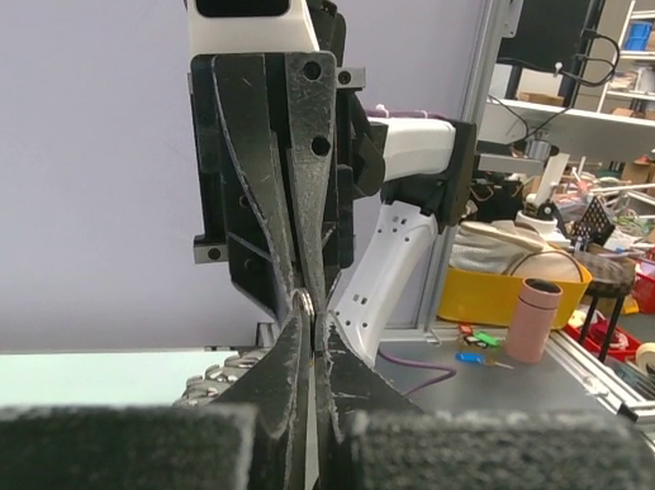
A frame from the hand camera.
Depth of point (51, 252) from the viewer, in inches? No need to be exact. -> That's 29 inches.
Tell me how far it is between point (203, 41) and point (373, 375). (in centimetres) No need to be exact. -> I get 18 centimetres.
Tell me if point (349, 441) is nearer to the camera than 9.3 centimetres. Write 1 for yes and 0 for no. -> 1
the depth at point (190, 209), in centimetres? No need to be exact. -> Approximately 75 centimetres.
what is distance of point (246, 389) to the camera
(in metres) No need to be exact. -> It's roughly 0.09 metres from the lens.
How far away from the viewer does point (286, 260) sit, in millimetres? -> I'd estimate 181 millimetres.
